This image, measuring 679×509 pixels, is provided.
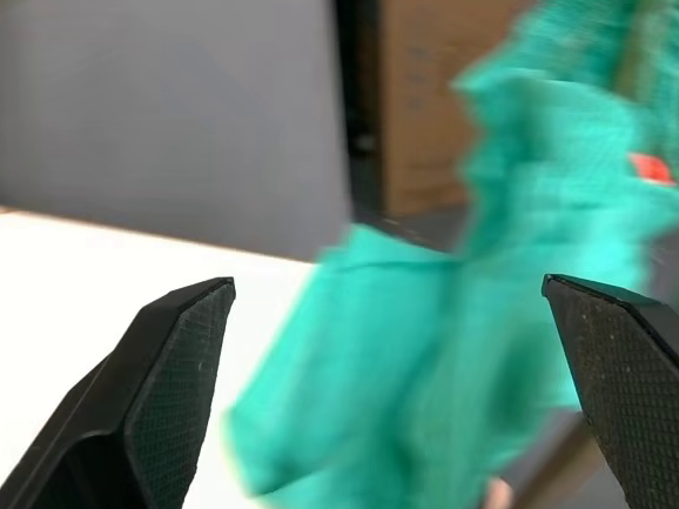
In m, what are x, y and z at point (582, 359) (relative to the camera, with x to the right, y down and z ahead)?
(0.049, 0.021, 0.092)

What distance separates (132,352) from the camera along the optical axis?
7.1 centimetres

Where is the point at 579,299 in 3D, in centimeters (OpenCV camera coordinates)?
(4.9, 0.9, 9.3)

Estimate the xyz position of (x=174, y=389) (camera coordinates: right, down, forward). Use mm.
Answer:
(-26, 21, 73)

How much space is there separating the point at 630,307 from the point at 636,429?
0.020 m

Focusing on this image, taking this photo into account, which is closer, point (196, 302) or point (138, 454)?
point (138, 454)

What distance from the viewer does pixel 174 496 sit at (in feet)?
0.236

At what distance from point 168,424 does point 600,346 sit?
76 mm

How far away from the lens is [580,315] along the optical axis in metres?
0.092

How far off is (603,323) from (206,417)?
0.076 metres

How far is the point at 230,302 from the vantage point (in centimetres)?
10.8

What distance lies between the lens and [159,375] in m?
0.068

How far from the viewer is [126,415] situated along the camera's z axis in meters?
0.061

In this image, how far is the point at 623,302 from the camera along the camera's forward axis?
0.260 feet

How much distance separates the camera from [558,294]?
102mm

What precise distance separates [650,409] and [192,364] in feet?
0.244

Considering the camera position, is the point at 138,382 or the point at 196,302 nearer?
the point at 138,382

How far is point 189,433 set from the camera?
0.078 meters

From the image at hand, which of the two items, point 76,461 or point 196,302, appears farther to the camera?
point 196,302

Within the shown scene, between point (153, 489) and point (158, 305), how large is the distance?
0.030m

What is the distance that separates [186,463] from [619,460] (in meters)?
0.073
